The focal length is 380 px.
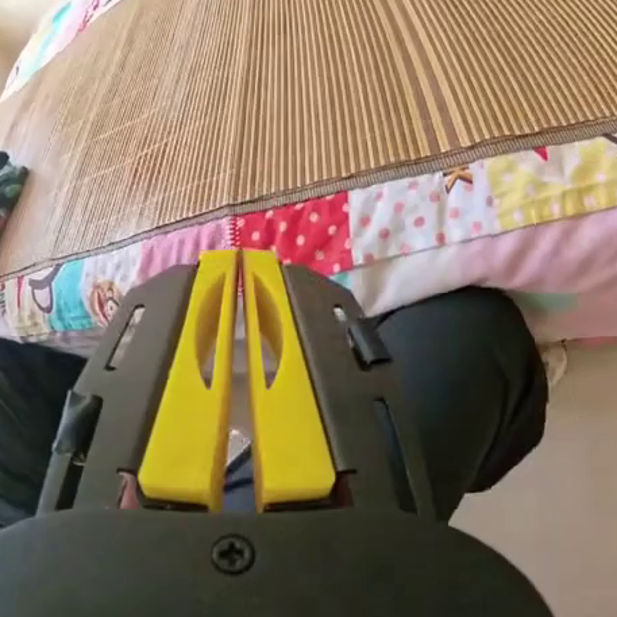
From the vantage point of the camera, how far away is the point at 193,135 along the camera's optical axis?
0.458 meters

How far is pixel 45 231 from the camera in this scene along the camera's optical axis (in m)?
0.566

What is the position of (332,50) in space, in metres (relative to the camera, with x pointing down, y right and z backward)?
(-0.307, 0.041, -0.396)

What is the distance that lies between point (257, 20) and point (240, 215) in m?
0.353

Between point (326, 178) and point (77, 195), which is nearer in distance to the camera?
point (326, 178)

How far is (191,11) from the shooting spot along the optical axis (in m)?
0.584

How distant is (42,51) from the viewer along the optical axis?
3.462 feet

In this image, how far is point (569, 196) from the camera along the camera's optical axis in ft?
0.852

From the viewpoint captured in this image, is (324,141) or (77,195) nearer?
(324,141)

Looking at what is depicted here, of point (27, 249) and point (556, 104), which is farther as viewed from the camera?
point (27, 249)

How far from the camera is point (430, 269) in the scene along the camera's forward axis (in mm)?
312

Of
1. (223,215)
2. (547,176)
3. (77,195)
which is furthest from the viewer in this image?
(77,195)

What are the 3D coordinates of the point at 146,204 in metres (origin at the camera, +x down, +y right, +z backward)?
(-0.137, -0.214, -0.460)

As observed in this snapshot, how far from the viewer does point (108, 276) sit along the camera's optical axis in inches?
17.55

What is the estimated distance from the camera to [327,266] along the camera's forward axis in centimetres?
34.0

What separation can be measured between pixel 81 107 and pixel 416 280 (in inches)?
31.36

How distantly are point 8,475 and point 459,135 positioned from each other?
0.771 m

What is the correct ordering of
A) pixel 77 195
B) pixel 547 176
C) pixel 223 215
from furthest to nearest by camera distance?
1. pixel 77 195
2. pixel 223 215
3. pixel 547 176

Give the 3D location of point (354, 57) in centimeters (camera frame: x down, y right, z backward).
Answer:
(-28.1, 6.3, -37.6)

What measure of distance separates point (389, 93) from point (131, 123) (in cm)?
43.6

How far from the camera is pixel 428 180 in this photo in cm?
31.1

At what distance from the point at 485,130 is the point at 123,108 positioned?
59.9 centimetres

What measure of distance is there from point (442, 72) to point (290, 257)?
0.793ft
